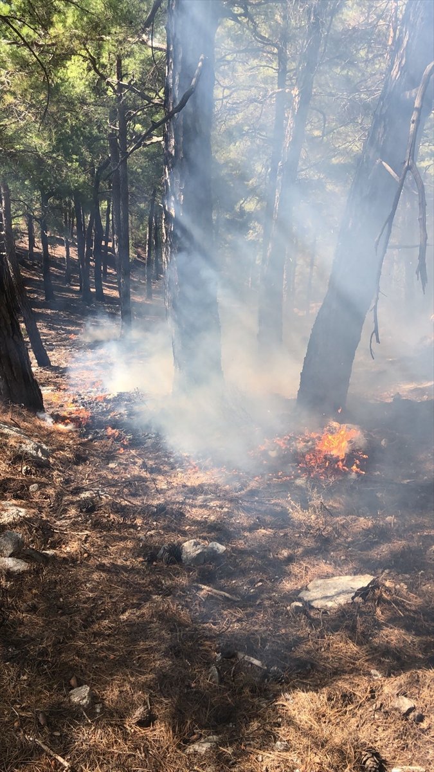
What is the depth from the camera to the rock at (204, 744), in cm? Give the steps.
Edges: (187, 753), (216, 735)
Physical span parallel to the image plane ≈ 18.4 cm
Apparent span = √((216 − 187)² + (753 − 735)²) = 34 px
Focal length ≈ 440 px
Distance from the camera = focal length × physical span ÷ apparent span = 440 × 18.4 ÷ 34 = 238.1 cm
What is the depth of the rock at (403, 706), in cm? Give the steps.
Edges: (394, 697), (411, 712)
Physical span parallel to the image plane ≈ 14.0 cm
Apparent span = √((411 − 394)² + (712 − 697)²) = 23 px
Distance from the camera = focal length × physical span ÷ apparent span = 440 × 14.0 ÷ 23 = 267.8 cm
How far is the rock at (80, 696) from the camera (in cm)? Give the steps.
Edges: (83, 684), (83, 709)
Physical span parallel to the image plane ≈ 13.4 cm
Apparent span = 709 − 684 = 25 px
Distance from the camera = focal length × physical span ÷ apparent span = 440 × 13.4 ÷ 25 = 235.8 cm
